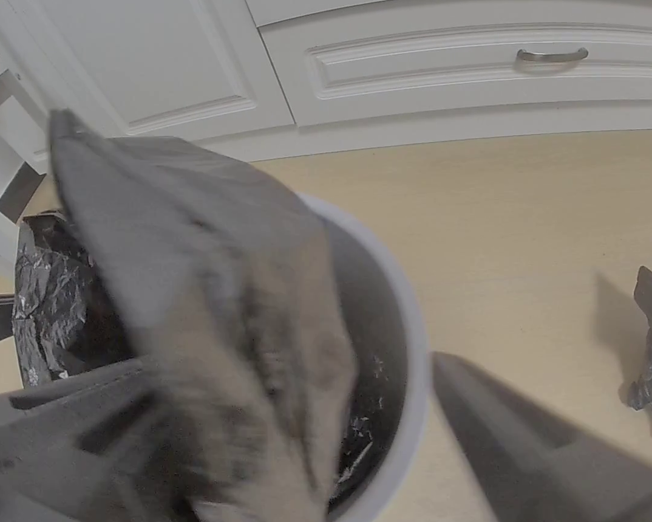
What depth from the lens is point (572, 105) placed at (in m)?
0.392

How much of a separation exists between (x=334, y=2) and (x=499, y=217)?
36.7 centimetres

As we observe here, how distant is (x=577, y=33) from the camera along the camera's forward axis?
0.279m

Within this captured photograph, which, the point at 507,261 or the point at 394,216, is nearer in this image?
the point at 507,261

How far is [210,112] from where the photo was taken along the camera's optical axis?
47.8 centimetres

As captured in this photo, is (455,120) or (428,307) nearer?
(428,307)

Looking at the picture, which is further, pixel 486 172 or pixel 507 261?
pixel 486 172

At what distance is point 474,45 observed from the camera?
0.329m

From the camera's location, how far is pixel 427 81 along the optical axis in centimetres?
39.3

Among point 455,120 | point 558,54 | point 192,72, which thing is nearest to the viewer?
point 558,54

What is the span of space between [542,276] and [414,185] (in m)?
0.233

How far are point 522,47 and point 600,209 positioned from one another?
0.266 m

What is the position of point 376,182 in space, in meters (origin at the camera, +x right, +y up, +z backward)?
(0.085, 0.128, -0.503)

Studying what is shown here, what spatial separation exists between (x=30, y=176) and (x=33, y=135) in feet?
1.276

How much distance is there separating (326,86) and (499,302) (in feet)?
1.253

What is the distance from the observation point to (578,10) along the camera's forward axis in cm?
25.0

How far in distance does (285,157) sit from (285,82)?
17.7 centimetres

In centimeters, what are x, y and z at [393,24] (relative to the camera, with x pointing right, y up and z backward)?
(8.8, 29.1, -31.7)

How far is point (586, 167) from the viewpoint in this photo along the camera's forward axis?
1.357 feet

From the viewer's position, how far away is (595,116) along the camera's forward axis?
1.320ft

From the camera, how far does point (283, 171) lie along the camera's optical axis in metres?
0.566

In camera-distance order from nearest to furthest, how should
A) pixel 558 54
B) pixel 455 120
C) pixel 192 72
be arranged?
pixel 558 54 < pixel 192 72 < pixel 455 120

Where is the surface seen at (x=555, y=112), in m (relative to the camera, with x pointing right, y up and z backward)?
(0.386, 0.228, -0.413)
